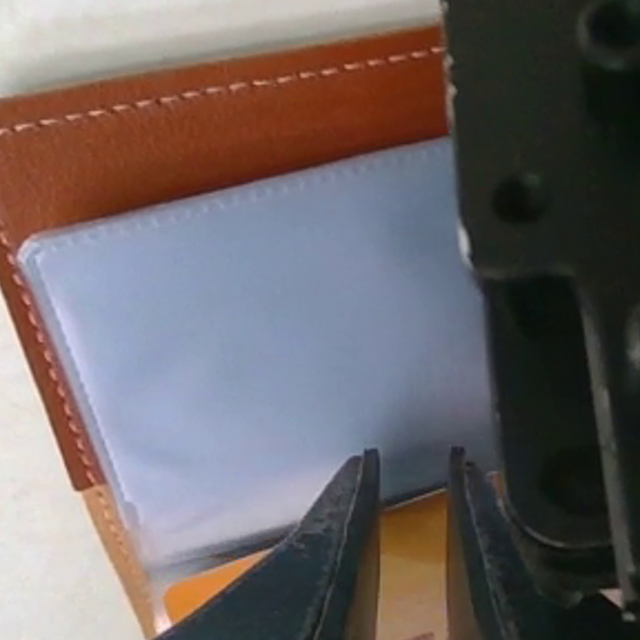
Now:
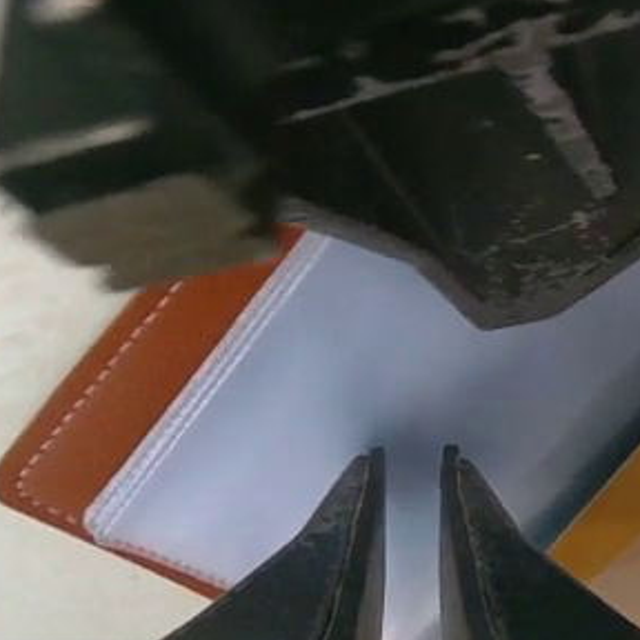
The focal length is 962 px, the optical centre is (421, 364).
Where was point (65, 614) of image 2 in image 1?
[49, 608]
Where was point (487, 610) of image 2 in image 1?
on the gripper
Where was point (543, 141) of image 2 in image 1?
moved
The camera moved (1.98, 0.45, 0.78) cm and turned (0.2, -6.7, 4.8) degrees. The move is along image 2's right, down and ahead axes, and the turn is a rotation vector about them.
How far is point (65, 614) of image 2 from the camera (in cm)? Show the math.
Same point in image 1: (49, 608)
Lens distortion: small
Without the rotation = (49, 608) rotated by (-0.2, 6.7, -4.8) degrees = (194, 627)
Parallax in x = 194 - 65 = 129 px
Pixels from centre = 194 - 421 = -227 px
Depth = (focal length * move right - pixels from centre * move ahead) / parallax = (962 * 1.98 - (-227) * 0.78) / 129 = (1904.76 - (-177.06)) / 129 = 2081.82 / 129 = 16.1 cm
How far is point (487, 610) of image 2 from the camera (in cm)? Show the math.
Same point in image 1: it moves with the camera, so can't triangulate
Estimated depth ~ 8.7 cm
